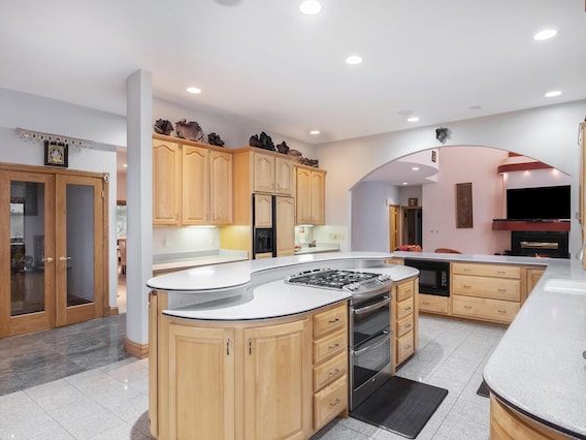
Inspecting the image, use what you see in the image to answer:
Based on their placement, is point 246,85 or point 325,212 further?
point 325,212

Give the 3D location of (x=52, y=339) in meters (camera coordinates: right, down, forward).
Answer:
(-2.86, 1.42, 4.26)

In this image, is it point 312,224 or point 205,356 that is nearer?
point 205,356

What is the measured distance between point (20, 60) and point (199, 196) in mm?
2262

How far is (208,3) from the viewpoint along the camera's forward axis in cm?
251

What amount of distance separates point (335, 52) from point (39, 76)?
3.15 metres

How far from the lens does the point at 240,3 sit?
2512mm

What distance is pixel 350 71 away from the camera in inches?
144

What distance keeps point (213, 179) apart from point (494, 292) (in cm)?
404

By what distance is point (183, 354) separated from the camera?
6.45ft

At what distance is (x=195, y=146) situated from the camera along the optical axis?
4.71 metres

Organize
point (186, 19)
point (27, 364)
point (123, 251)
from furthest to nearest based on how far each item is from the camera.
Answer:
1. point (123, 251)
2. point (27, 364)
3. point (186, 19)

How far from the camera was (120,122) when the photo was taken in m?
5.14

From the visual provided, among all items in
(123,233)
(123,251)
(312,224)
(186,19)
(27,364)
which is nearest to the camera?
(186,19)

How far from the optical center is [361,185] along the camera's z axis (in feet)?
34.3

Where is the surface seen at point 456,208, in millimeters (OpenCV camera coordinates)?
(4711, -342, 10075)

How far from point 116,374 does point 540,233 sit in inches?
375

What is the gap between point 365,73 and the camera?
3.72 m

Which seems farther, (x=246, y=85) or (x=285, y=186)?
(x=285, y=186)

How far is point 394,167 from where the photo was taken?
8186 mm

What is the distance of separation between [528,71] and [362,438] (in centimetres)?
382

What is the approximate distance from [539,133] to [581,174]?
1.77 metres

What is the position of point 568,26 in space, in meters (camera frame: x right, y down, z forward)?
(2.19, -1.54, 2.76)
